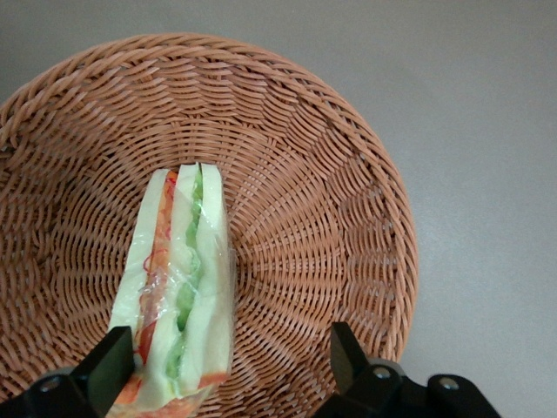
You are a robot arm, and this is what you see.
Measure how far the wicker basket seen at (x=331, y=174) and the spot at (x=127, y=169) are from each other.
Approximately 14.6 centimetres.
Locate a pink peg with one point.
I don't see a pink peg.
